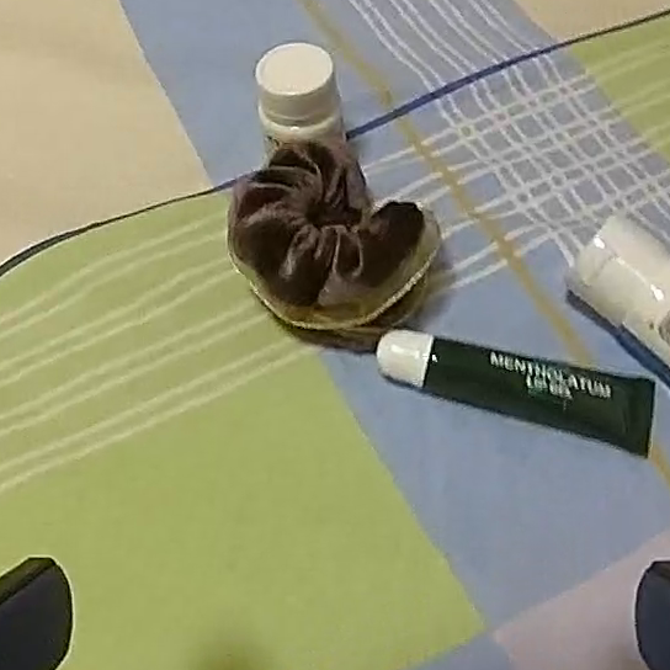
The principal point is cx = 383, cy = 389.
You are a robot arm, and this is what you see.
How many mm is the dark scrunchie from the camera along each axis? The axes are x right, y up, z backward; give signed x, y, z.
(-7, 29, -257)
Using a camera-centered coordinate system with x right, y up, z backward, where is the green Mentholatum tube, in mm?
(46, -13, -261)
In the camera's frame, with x right, y up, z backward, what is the (x, y, z) position of the white-capped bottle in mm?
(-18, 78, -274)
